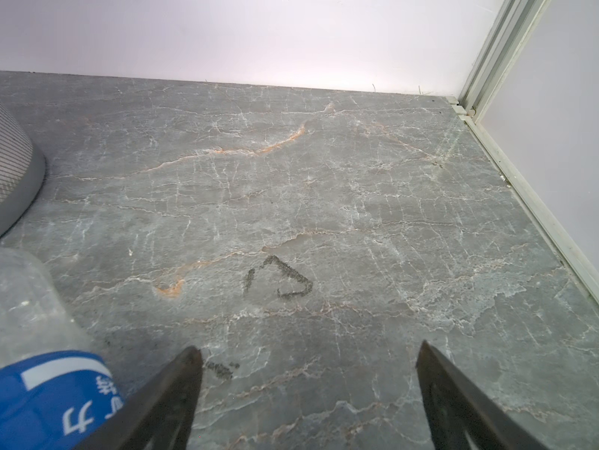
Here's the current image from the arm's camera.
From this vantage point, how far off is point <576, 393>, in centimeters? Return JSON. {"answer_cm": 14.8}
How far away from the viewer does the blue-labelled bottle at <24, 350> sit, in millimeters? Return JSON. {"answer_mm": 109}
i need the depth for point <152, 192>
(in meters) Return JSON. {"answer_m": 0.237}
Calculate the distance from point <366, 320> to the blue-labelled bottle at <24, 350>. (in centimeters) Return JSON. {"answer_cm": 17.0}
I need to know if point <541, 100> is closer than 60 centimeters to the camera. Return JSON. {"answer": true}
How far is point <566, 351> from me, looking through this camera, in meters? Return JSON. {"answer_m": 0.162}
